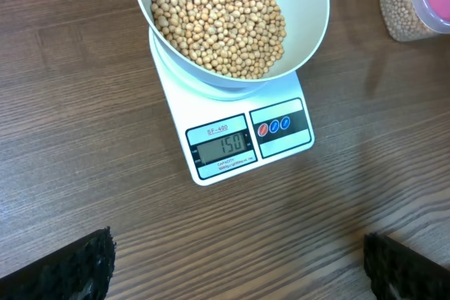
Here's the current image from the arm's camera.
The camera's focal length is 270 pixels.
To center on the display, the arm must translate left.
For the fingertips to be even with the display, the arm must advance 19.3 cm.
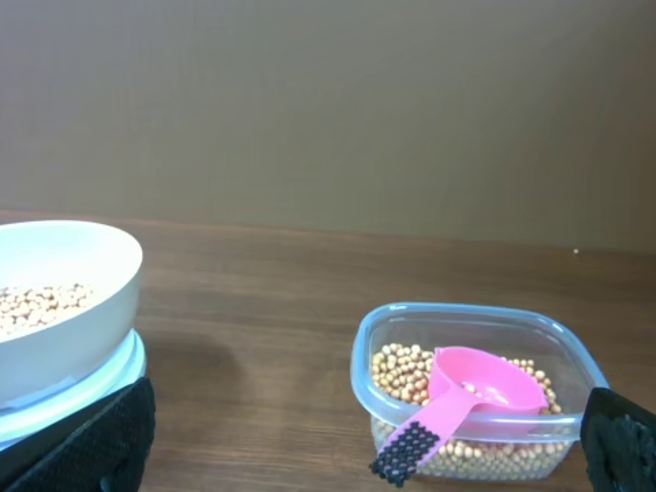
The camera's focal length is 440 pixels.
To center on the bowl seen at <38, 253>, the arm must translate left.
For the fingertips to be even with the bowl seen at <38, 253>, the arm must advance 24.9 cm.
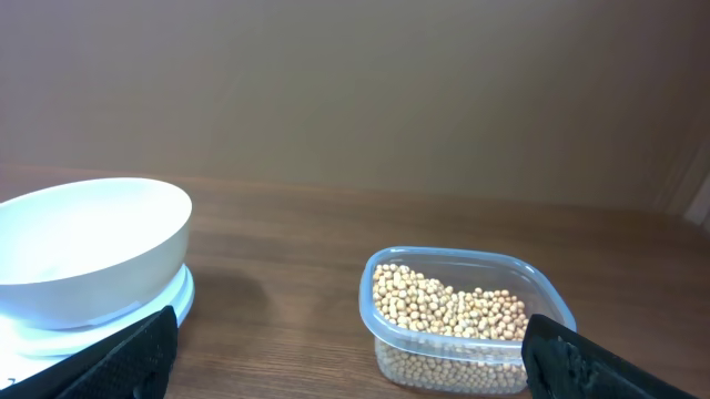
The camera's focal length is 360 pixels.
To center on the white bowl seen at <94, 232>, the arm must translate left.
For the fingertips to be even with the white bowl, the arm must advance 24.2 cm.
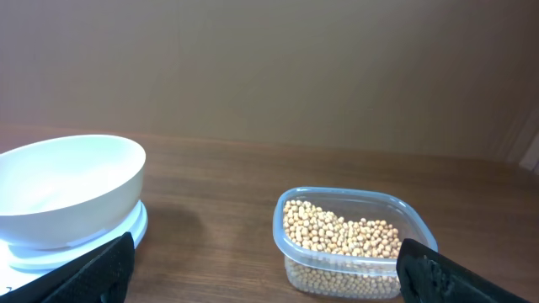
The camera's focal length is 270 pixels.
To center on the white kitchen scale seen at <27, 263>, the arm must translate left.
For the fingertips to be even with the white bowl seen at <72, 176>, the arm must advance 24.2 cm.
